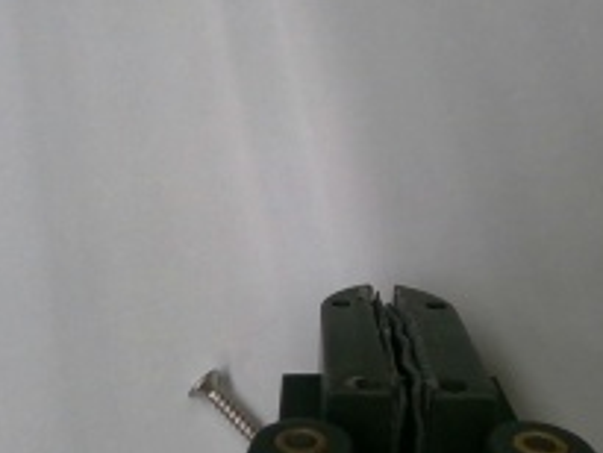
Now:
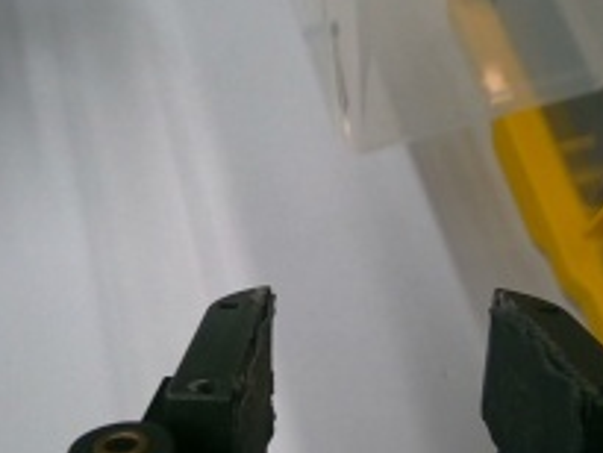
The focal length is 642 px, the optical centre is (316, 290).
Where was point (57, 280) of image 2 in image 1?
out of view
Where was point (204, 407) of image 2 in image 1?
on the gripper
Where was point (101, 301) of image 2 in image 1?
[53, 92]
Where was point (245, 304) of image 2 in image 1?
on the gripper
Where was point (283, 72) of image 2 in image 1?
out of view
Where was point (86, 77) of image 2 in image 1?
out of view
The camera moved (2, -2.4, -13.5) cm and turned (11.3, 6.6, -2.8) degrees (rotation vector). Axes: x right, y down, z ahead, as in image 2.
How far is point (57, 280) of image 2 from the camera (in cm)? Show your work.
Same point in image 1: out of view, so can't triangulate
Depth by eye ≈ 27.5 cm
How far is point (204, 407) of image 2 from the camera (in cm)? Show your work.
Same point in image 1: it moves with the camera, so can't triangulate
Depth by eye ≈ 7.3 cm
